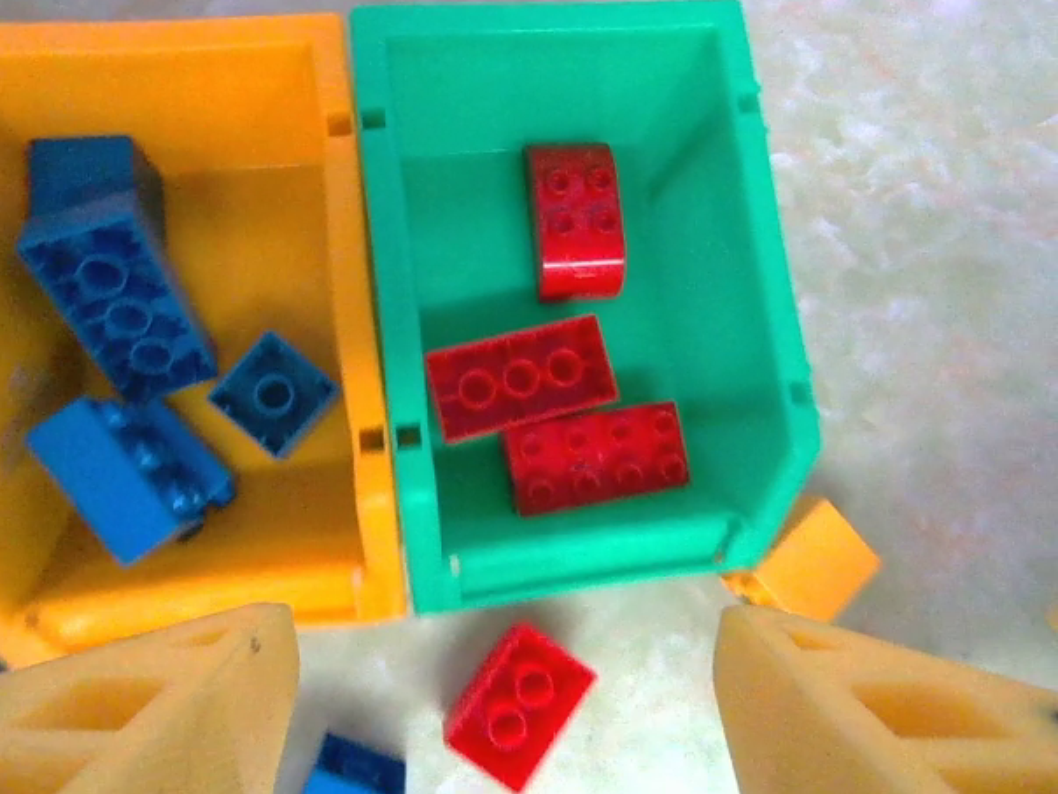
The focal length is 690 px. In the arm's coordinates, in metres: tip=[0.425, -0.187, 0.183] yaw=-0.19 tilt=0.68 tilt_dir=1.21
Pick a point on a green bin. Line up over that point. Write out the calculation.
Green bin: pixel (549, 27)
Going straight down, the gripper lands at: (455, 534)
Offset right in the picture ≈ 0.022 m
Offset up in the picture ≈ 0.149 m
Picture right, in the arm's axes = (cos(yaw), sin(yaw)) = (cos(-0.19), sin(-0.19)) = (0.982, -0.189)
Picture up, in the arm's axes = (-sin(yaw), cos(yaw)) = (0.189, 0.982)
Move = offset right × picture right + offset up × picture up = 0.022 × (0.982, -0.189) + 0.149 × (0.189, 0.982) = (0.050, 0.142) m
Target = tip + move = (0.425, -0.187) + (0.050, 0.142) = (0.475, -0.045) m
Length of the move = √(0.050² + 0.142²) = 0.151 m
Already lined up (within 0.02 m)? 0.151 ≥ 0.02, so no
